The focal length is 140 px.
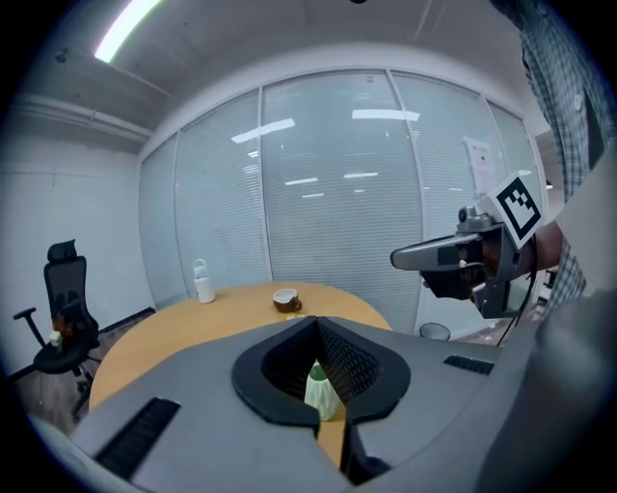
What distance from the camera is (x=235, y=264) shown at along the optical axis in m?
1.075

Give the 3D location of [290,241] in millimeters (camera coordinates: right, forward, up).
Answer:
(-143, 985, 30)

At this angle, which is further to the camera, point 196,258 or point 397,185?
point 196,258

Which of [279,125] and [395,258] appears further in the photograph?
[279,125]

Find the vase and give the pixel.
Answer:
[318, 390]

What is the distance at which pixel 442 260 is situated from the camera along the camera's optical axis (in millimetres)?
125

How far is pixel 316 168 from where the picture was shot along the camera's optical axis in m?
0.894

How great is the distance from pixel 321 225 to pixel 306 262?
26.8 centimetres

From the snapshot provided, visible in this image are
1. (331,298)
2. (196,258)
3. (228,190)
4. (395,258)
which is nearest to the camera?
(395,258)

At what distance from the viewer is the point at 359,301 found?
0.561 metres

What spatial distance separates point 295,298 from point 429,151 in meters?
1.238

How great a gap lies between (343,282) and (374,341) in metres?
0.931

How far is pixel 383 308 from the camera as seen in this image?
930 mm

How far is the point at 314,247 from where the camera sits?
3.155ft

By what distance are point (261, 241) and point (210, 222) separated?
1.691ft

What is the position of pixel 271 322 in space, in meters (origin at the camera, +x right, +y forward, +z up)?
(-0.142, 0.471, -0.271)

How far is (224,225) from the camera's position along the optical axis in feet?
3.452

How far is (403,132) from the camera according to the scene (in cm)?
75.7
